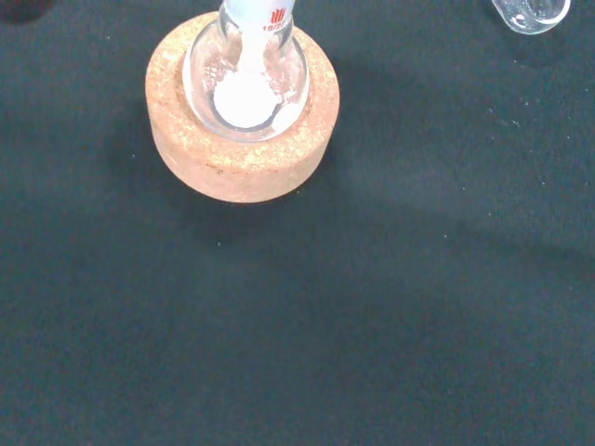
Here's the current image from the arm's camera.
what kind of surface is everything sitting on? it's a dark, nearly black surface with a few little light specks on it.
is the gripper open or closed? can't tell, no clear view of it
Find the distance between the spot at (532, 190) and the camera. 27 centimeters
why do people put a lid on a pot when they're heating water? the lid traps heat and steam, so the water boils faster.
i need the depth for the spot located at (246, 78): 22 centimeters
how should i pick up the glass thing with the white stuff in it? grip it gently by the neck and keep it upright, since it's glass and could break or spill.
